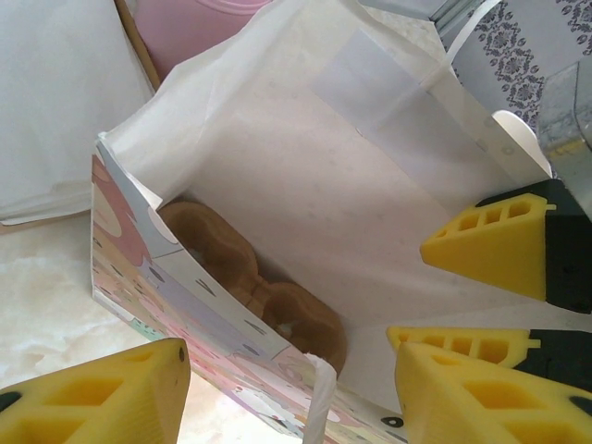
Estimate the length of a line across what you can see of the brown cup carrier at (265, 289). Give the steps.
True size ≈ 20.8 cm
Edges: (167, 206), (345, 356)
Size in the image = √((345 - 167)² + (356 - 206)²) = 233 px
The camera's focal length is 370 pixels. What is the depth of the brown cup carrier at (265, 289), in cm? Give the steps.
Distance = focal length · true size / size in the image = 370 · 20.8 / 233 = 33.0 cm
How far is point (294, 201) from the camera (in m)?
0.26
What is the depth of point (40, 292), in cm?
28.0
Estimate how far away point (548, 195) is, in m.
0.15
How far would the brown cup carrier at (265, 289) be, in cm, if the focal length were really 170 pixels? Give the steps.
Distance = focal length · true size / size in the image = 170 · 20.8 / 233 = 15.2 cm
